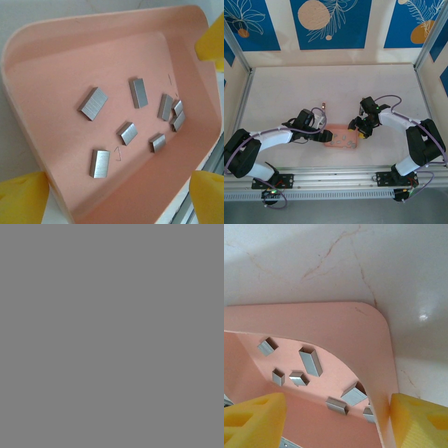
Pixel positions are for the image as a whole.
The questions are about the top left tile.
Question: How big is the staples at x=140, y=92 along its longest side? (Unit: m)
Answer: around 0.03 metres

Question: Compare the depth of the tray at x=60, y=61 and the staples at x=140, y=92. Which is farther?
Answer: the staples

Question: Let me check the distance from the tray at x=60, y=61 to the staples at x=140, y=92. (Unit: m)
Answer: around 0.07 metres

